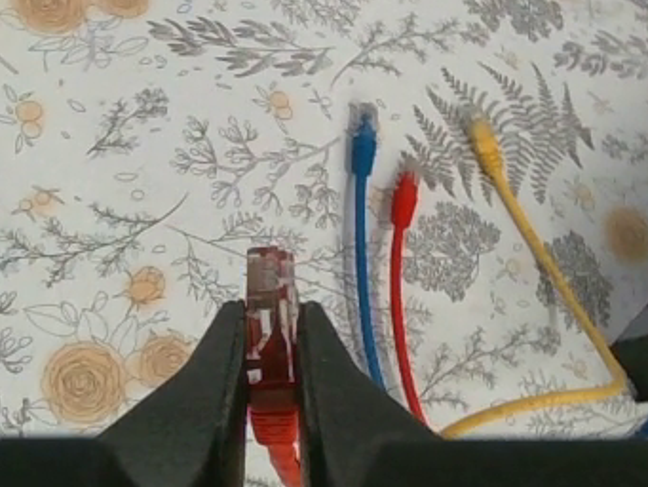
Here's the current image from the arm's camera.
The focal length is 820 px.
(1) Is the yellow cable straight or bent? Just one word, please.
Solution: Bent
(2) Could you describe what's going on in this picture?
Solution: A dark gripper at the bottom of the view holds a red cable end with a clear plug. Further cables in blue, red and yellow lie on a pale surface patterned with grey leaves and orange flowers.
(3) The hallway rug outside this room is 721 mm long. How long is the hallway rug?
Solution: The hallway rug is 721 mm long.
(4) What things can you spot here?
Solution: I can see blue, red and yellow cables with plugs, a dark gripper and a floral-patterned surface.
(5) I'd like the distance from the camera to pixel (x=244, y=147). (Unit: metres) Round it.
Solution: 0.45
